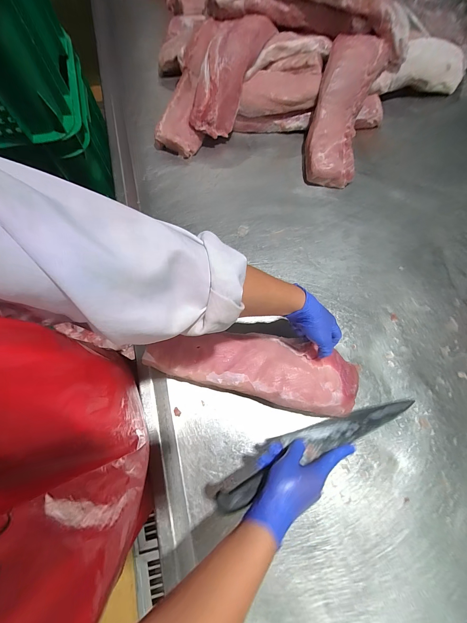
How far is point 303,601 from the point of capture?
436 mm

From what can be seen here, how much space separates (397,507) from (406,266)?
0.508m

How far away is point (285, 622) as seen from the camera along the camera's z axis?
42.5cm

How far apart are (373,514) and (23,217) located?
652 millimetres

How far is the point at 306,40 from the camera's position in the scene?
2.473 feet

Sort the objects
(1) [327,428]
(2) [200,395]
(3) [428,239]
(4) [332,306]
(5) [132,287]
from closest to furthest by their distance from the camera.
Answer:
(5) [132,287] < (1) [327,428] < (2) [200,395] < (4) [332,306] < (3) [428,239]

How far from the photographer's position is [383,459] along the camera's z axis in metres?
0.512

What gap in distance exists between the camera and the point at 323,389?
0.470m

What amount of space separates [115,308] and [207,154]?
2.242 feet

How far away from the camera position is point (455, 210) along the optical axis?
708 millimetres

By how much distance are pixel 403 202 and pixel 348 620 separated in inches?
34.96

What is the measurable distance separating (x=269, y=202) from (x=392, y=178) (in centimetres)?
36.9

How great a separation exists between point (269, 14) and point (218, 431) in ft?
3.454

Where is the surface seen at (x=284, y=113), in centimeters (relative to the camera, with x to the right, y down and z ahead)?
(14.5, -56.0, 76.0)

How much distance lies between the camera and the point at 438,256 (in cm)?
66.6

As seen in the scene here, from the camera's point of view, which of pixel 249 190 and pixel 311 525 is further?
pixel 249 190

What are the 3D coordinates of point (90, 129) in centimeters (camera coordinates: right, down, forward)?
(-32.9, -42.0, 62.0)

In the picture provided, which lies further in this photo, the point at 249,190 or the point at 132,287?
the point at 249,190

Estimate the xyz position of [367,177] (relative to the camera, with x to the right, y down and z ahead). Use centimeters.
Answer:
(37.5, -37.4, 75.2)

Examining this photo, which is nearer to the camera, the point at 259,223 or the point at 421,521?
the point at 421,521

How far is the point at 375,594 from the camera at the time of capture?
442 millimetres

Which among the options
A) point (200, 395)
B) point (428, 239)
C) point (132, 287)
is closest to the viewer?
point (132, 287)

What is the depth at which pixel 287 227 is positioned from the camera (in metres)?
0.688
